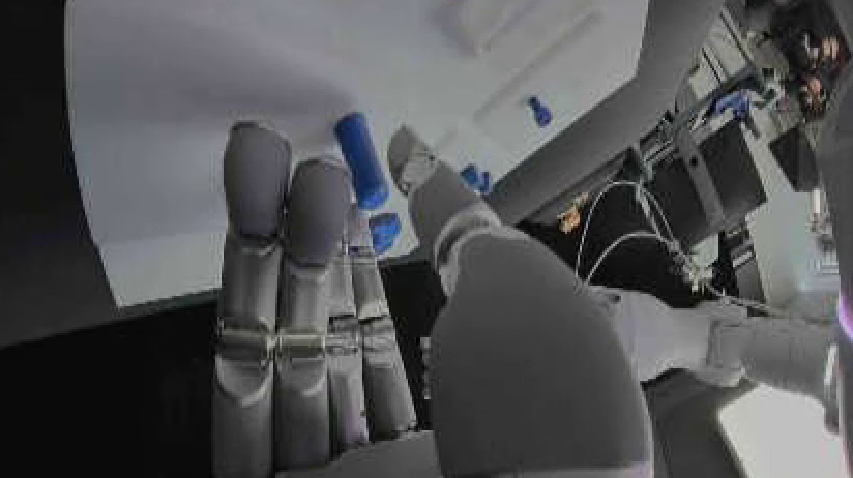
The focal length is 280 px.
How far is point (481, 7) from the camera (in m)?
0.11
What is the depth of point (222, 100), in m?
0.09
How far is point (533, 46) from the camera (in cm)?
14.3
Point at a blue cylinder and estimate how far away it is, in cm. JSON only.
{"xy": [353, 135], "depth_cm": 12.4}
